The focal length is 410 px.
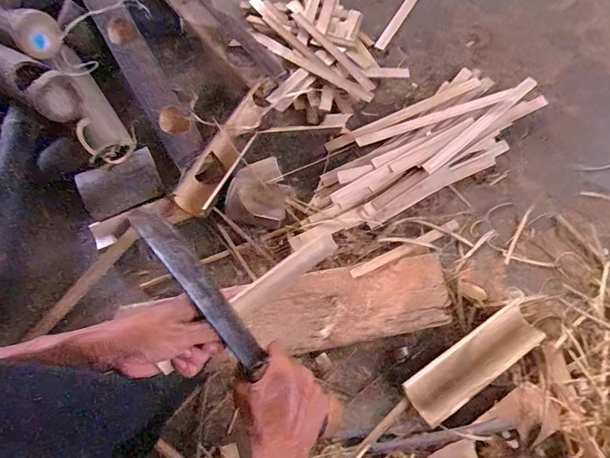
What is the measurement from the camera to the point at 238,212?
0.704 m

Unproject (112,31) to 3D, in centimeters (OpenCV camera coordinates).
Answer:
(-37.0, -37.9, 77.7)

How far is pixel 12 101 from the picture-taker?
2.378ft

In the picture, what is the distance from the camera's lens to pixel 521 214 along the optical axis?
0.769 metres

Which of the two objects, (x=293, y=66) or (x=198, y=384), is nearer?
(x=198, y=384)

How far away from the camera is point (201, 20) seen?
35.39 inches

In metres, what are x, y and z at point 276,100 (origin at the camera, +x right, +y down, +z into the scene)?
(-0.054, -0.246, 0.778)

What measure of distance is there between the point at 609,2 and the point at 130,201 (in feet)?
3.973

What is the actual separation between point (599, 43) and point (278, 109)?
76.3 centimetres

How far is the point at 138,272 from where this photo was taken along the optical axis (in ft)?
2.281

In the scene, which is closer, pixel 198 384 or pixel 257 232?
pixel 198 384

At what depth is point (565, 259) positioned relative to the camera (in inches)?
29.08

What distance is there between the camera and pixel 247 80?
0.868 metres

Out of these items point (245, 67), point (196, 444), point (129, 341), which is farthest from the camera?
point (245, 67)

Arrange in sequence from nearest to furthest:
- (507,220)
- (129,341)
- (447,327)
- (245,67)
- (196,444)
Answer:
(129,341) → (196,444) → (447,327) → (507,220) → (245,67)

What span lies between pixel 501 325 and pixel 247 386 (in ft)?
1.480

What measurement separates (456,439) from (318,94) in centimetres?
63.8

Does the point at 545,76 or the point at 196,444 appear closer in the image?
the point at 196,444

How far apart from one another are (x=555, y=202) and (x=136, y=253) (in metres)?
0.773

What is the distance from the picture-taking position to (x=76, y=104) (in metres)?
0.708

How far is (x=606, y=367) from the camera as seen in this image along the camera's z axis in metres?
0.662

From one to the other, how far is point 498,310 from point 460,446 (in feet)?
0.728

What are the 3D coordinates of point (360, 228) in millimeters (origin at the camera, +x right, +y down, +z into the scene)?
(98, -2, 729)
